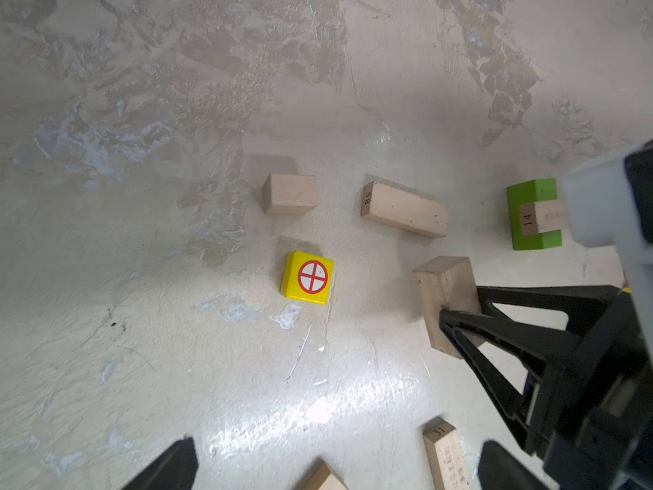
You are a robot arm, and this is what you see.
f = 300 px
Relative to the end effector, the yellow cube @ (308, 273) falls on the left.
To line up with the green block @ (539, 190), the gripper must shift right.
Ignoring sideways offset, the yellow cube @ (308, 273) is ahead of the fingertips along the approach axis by 11.2 centimetres.
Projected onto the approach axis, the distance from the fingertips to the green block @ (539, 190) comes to 20.7 centimetres.
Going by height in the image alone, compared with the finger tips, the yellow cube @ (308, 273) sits higher.
